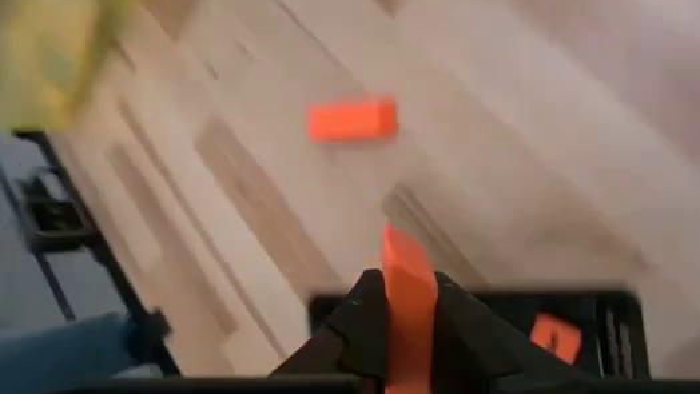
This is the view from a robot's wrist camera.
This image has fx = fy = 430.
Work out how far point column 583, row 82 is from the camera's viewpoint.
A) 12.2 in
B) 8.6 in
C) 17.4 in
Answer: B)
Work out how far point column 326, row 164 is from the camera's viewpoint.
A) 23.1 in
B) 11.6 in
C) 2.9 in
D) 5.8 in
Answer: B)
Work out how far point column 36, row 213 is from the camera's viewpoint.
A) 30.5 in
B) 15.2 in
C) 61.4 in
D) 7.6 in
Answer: B)
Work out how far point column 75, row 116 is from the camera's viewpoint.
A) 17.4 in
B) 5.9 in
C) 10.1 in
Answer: A)
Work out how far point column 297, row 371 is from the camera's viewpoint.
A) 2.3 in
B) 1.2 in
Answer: A)
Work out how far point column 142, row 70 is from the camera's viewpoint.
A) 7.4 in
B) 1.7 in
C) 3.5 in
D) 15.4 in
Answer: D)
